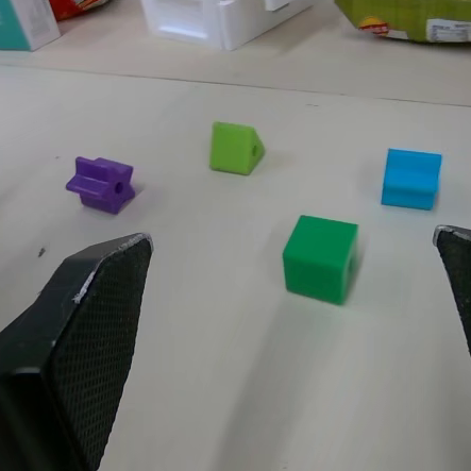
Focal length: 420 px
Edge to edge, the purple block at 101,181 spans 4 centimeters.
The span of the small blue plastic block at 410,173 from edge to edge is 3 centimeters.
